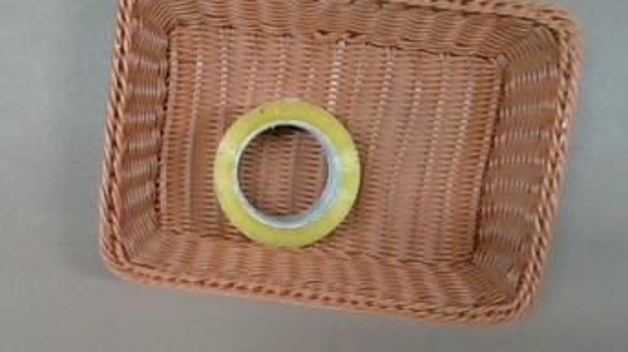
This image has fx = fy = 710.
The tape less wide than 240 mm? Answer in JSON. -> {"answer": true}
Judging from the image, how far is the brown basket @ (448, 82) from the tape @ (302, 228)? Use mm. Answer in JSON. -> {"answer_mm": 171}
